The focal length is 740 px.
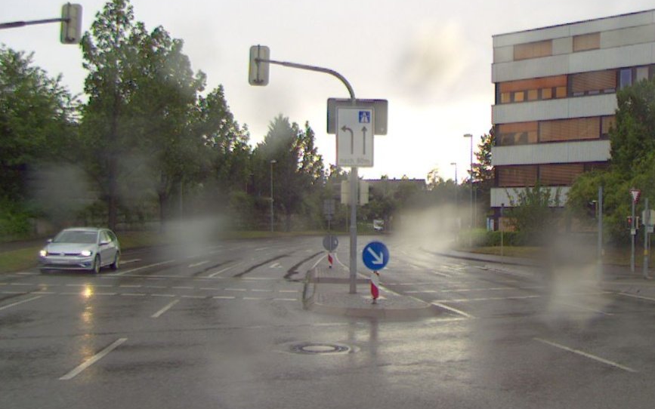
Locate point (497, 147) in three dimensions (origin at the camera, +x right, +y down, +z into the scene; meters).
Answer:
(13.48, -4.31, 58.65)

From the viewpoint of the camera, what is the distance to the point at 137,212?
55659mm

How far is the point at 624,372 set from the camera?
8.13m

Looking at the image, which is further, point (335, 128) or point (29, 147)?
point (29, 147)

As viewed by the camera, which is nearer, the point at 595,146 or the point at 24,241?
the point at 24,241

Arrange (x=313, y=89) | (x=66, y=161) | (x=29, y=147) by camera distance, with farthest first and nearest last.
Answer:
(x=29, y=147), (x=66, y=161), (x=313, y=89)

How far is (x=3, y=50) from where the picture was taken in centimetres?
3825

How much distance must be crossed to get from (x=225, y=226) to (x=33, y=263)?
143 ft

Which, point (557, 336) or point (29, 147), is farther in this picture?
point (29, 147)

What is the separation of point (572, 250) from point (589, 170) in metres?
6.81

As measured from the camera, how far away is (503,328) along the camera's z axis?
40.3 feet

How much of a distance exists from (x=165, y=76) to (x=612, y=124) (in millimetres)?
27044

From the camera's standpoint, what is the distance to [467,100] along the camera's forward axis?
18883 millimetres

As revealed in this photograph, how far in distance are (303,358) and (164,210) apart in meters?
48.8

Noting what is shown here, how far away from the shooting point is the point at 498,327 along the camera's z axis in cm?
1227

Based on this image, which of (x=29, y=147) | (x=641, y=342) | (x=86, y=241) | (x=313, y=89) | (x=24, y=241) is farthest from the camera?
(x=29, y=147)

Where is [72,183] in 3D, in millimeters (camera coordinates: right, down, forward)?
(-15267, -1183, 45292)

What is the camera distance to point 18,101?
38.3 meters

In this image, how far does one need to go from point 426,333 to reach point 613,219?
99.1ft

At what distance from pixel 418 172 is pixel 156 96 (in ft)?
86.9

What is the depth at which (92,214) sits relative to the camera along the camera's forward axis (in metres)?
47.1

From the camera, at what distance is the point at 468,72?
18.9 metres

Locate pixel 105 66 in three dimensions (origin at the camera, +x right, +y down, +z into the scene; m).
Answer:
(-10.75, -6.43, 36.84)
